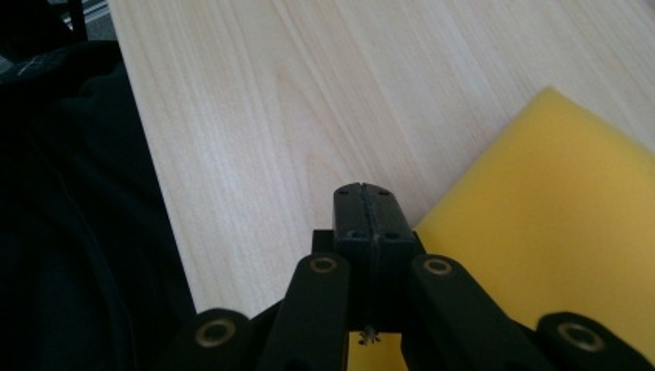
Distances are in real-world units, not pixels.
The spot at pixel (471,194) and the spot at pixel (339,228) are 7.3 centimetres apart.
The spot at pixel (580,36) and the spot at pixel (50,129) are 29.9 centimetres apart.
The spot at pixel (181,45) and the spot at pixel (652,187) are 20.6 centimetres apart.
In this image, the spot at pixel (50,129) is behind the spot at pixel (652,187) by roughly 10.0 centimetres.
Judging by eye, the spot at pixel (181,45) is 16.4 centimetres from the camera.
